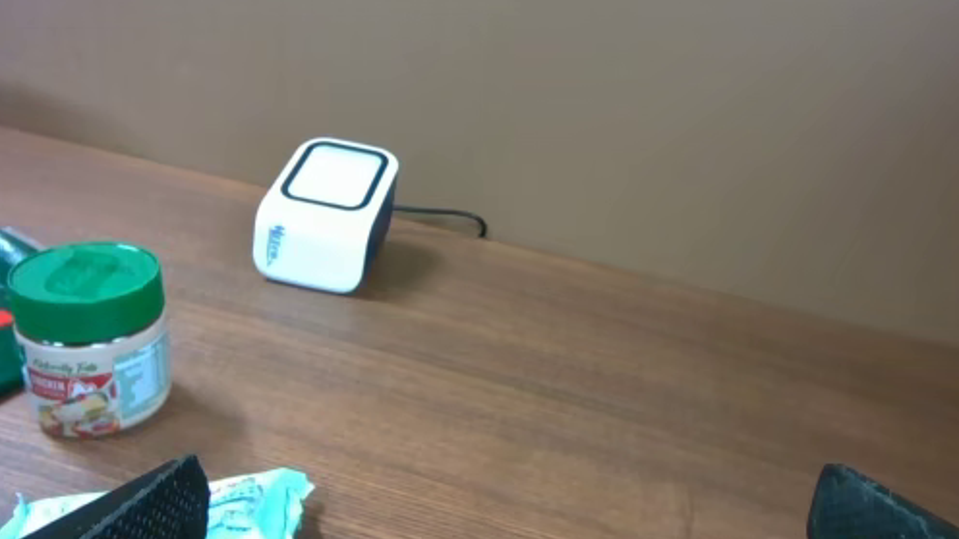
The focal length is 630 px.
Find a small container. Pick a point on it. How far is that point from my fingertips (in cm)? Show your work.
Where the fingertips would meet: at (506, 492), depth ≈ 9.5 cm
Small container: at (86, 296), depth ≈ 29.5 cm
Forward = object depth - fingertip depth = 29.5 - 9.5 = 20.0 cm
Right of the fingertips ≈ -20.0 cm
Down from the fingertips ≈ -1.9 cm
Total distance = √(forward² + right² + down²) = √(20.0² + (-20.0)² + (-1.9)²) = 28.3 cm
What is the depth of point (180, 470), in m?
0.088
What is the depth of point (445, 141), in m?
0.615
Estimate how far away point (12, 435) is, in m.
0.316
